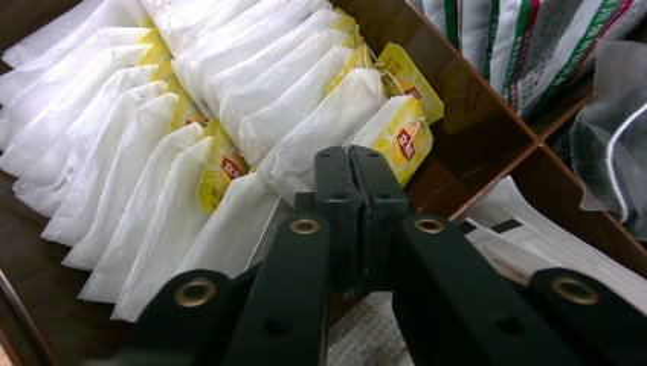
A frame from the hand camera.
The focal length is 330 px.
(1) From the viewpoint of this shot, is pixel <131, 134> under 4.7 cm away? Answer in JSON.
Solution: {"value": false}
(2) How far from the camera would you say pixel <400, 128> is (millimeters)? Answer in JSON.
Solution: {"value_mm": 111}
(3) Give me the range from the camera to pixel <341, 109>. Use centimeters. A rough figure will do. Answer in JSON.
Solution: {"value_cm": 11}
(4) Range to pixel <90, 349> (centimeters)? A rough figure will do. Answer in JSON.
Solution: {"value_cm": 8}
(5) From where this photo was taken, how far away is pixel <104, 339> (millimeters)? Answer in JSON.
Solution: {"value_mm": 87}
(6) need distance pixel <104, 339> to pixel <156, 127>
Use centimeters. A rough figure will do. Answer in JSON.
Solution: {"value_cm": 6}
